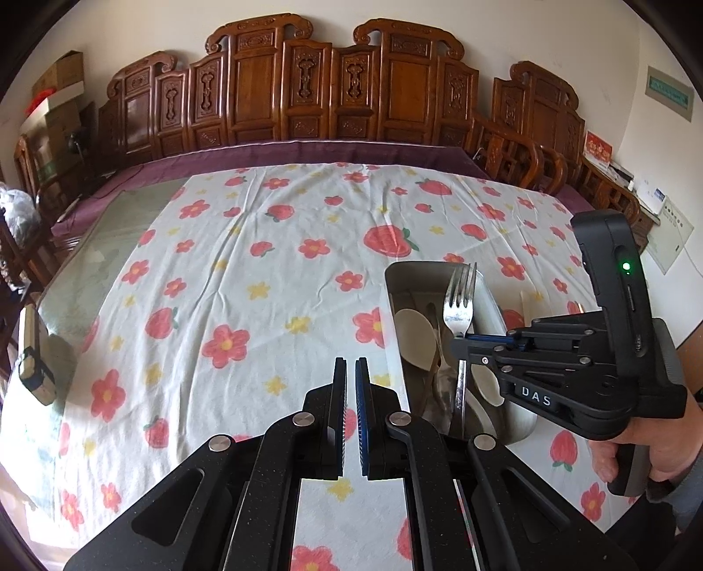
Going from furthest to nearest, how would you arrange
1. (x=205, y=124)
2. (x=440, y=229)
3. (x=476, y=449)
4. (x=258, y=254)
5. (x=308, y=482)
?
(x=205, y=124)
(x=440, y=229)
(x=258, y=254)
(x=308, y=482)
(x=476, y=449)

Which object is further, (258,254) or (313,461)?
(258,254)

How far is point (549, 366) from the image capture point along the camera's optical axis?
126mm

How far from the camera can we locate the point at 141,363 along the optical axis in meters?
0.24

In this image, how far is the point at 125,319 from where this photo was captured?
11.04 inches

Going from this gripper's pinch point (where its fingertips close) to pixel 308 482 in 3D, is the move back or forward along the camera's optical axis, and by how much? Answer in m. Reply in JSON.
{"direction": "forward", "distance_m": 0.062}

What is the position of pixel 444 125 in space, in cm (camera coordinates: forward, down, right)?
(103.5, -82.5, 44.5)

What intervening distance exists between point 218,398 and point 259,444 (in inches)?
7.83

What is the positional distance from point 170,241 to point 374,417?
18.39 inches

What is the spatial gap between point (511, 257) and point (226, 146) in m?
1.28

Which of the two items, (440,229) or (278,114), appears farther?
(278,114)

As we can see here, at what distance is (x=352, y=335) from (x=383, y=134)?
3.687ft

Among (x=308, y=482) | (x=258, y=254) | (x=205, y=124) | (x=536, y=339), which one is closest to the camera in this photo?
(x=536, y=339)

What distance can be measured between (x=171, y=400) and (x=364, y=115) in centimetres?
124.9

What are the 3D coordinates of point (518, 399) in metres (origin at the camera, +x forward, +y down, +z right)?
(0.125, 0.057, 0.095)

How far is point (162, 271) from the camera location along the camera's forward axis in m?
0.34

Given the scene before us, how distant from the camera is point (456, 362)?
0.27m

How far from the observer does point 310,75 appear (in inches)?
34.96

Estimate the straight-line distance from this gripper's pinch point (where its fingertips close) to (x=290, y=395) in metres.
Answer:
0.14

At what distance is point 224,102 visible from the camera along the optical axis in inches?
36.04

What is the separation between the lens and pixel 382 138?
108.3 cm

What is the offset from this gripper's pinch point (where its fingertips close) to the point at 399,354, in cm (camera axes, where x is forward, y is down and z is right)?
(8.9, 1.1, 4.0)

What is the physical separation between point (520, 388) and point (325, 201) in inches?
17.24

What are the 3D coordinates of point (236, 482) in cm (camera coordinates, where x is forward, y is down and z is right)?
(6.0, 5.3, -3.3)

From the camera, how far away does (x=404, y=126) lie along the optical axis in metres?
1.05

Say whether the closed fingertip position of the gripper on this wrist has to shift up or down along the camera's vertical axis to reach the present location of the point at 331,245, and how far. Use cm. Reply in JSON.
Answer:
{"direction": "up", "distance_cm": 11.4}

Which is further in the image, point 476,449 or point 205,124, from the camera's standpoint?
point 205,124
